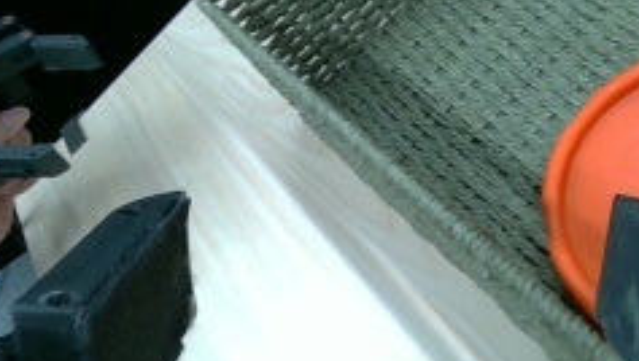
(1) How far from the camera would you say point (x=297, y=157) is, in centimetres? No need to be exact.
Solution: Depth: 40 centimetres.
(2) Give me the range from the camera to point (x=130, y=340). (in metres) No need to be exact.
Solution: Maybe 0.08 metres.
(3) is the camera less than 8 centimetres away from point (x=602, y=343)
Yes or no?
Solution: no
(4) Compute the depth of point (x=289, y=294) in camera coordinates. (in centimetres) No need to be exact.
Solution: 35 centimetres from the camera.
